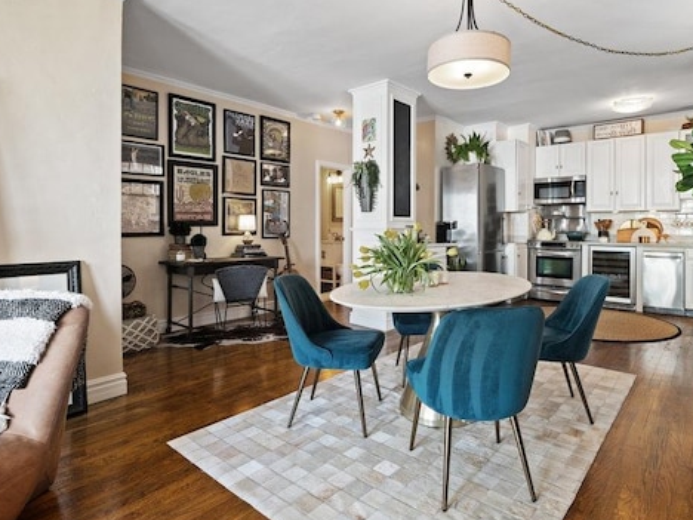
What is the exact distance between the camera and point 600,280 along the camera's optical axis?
2.35 meters

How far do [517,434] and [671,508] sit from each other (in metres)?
0.67

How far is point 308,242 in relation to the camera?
6204 millimetres

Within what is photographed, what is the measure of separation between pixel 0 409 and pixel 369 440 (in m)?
1.56

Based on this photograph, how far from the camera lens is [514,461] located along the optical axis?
6.70 ft

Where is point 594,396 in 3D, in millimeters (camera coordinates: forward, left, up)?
(2746, -1657, -903)

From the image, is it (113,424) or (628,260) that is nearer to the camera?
(113,424)

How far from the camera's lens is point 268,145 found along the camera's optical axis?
5591 mm

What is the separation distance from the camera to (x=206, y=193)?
4992 millimetres

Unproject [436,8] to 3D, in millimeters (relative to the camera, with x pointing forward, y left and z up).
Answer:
(2914, -649, 1809)

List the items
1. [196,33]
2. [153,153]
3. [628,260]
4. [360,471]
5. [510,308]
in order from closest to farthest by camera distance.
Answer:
[510,308]
[360,471]
[196,33]
[153,153]
[628,260]

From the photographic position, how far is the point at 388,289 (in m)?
2.42

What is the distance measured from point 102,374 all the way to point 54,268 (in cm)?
76

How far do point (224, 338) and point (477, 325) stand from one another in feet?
10.8

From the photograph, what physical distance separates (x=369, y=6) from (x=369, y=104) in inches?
66.2

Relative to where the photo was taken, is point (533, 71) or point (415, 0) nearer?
point (415, 0)

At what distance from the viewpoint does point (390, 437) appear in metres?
2.31

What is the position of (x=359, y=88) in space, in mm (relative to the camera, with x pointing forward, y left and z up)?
(4651, -155, 1924)

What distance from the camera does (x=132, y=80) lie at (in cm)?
438

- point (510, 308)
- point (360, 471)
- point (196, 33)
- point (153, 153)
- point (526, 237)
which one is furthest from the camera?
point (526, 237)

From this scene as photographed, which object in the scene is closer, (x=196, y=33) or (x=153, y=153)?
(x=196, y=33)

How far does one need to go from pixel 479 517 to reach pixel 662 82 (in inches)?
192

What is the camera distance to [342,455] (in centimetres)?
216
